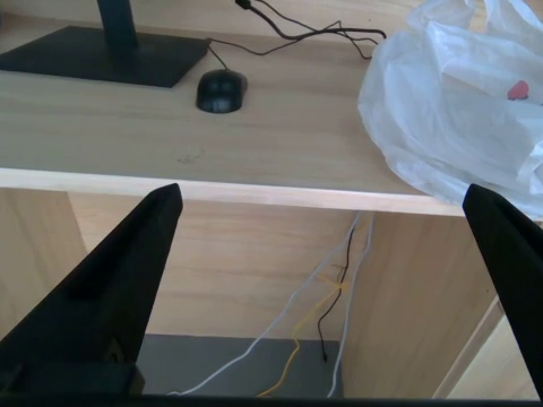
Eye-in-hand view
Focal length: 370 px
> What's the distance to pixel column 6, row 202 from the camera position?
Close to 70.7 cm.
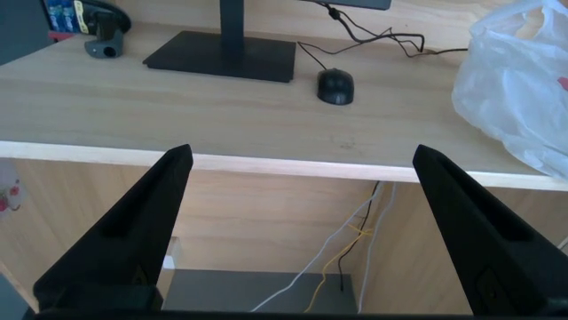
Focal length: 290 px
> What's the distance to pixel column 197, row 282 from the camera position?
Close to 111.2 cm.
